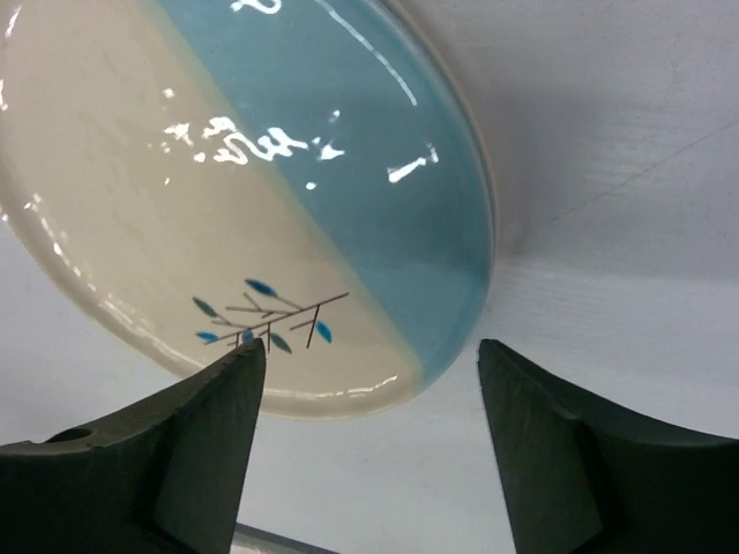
(1) Depth-wise, how much farther is pixel (353, 487) than pixel (13, 210)?
Solution: roughly 7.5 centimeters
(2) From where the camera sits, does pixel (520, 269) lie nearer than pixel (401, 43)? True or false?
Solution: false
(3) the camera and the glossy cream-and-blue plate located at (209, 196) less than 50 centimeters apart? True or false?
Solution: true
(4) Tell me how far into the scene pixel (586, 470) sits, measured from the camera.
Solution: roughly 7.3 centimeters
